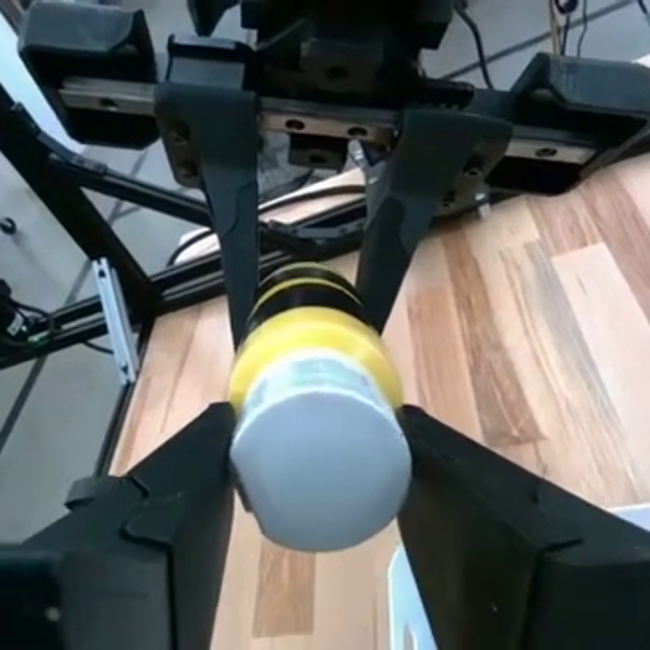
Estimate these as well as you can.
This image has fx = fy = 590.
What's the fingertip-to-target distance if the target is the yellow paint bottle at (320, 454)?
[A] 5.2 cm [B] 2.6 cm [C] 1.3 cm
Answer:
[B] 2.6 cm
